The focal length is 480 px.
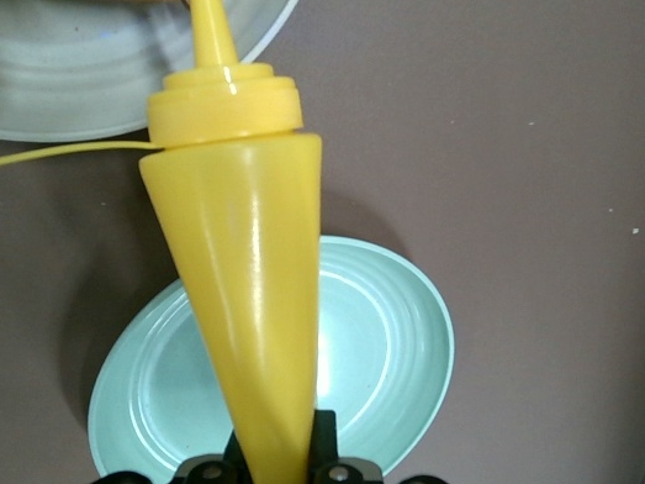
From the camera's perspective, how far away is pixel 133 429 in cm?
24.0

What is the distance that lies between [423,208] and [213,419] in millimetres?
166

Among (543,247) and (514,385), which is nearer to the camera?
(543,247)

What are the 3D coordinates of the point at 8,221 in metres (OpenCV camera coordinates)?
(-0.129, -0.008, 0.194)

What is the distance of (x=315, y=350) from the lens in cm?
12.6

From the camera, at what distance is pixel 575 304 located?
34.8 cm

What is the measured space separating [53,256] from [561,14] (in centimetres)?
27.1

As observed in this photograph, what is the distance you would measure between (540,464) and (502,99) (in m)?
0.346

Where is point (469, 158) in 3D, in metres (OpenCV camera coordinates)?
(0.080, -0.045, 0.262)

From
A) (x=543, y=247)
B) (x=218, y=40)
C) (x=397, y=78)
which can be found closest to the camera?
(x=218, y=40)

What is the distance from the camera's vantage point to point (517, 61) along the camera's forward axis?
0.249 metres

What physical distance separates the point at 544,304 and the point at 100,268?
287mm

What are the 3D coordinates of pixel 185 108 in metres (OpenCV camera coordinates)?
(-0.030, -0.029, 0.105)

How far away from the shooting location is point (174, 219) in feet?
0.360

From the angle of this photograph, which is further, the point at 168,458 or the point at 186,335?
the point at 168,458

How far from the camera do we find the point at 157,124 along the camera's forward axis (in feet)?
0.356

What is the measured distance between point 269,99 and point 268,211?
0.082 feet

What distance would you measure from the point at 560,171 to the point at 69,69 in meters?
0.263

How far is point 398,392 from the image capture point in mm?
301

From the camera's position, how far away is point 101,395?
21.6 cm

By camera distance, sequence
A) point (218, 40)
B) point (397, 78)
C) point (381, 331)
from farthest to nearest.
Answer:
point (381, 331) > point (397, 78) > point (218, 40)

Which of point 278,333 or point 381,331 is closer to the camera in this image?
point 278,333

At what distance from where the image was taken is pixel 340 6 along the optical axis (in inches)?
8.18
